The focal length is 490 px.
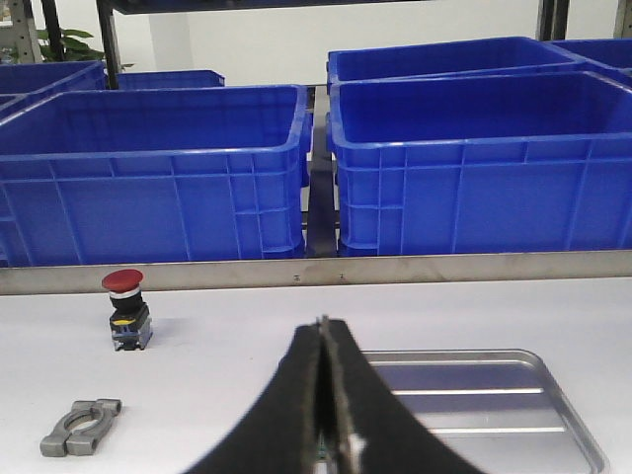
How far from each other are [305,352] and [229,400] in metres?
0.35

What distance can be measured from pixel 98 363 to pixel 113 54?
2.07 meters

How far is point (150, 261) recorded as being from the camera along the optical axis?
0.62m

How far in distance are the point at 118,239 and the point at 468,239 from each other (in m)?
0.43

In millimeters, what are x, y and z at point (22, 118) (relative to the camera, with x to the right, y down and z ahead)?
(-426, -156, 719)

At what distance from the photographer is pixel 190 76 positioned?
6.891 ft

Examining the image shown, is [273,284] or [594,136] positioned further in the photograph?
[273,284]

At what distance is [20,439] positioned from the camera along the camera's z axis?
1.258 ft

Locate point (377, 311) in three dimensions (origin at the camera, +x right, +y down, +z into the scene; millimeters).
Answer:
(71, 95, 539)

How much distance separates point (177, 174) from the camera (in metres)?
0.56

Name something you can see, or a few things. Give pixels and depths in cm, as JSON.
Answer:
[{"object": "tray", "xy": [553, 400], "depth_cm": 39.1}]

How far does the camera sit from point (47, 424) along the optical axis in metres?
0.40

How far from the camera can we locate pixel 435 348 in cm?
47.2

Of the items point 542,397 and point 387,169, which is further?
point 387,169

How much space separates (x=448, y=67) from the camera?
1078mm

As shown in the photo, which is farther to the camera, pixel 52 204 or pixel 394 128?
pixel 394 128

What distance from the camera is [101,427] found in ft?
1.25
